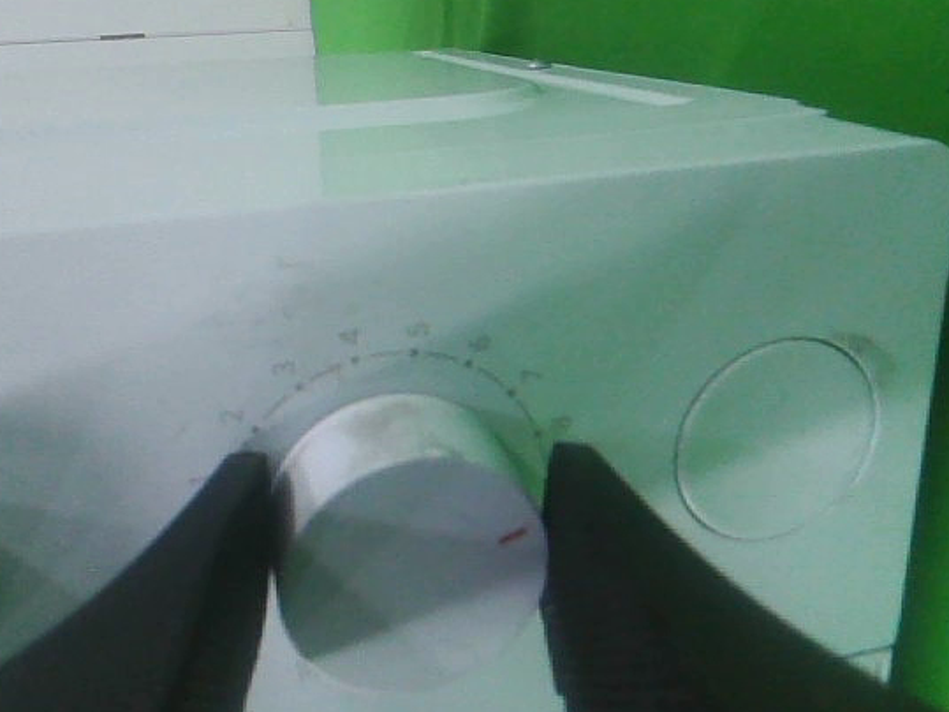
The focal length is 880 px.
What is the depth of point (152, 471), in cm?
11.9
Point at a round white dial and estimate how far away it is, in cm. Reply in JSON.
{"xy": [398, 556], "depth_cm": 11.0}
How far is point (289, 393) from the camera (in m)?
0.119
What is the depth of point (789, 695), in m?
0.069
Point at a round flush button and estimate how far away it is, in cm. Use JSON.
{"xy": [777, 439], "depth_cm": 13.4}
